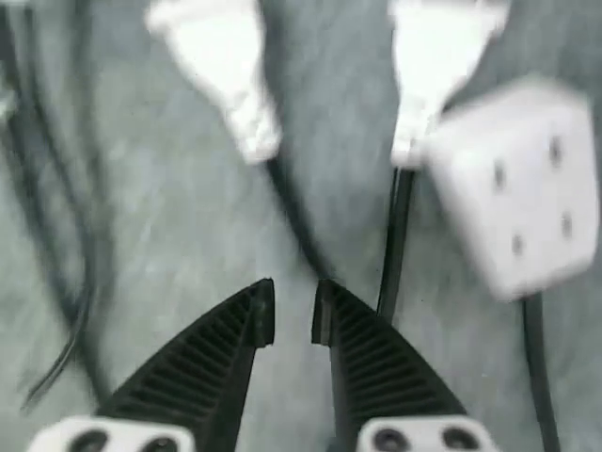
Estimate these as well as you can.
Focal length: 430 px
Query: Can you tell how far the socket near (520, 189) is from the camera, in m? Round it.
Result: 0.10 metres
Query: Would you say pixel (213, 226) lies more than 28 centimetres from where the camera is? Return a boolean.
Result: false
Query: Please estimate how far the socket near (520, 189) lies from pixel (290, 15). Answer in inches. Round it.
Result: 3 inches
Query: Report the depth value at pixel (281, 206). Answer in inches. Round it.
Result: 5 inches
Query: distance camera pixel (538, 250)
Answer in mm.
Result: 112 millimetres
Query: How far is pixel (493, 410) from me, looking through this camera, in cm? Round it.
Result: 17 centimetres
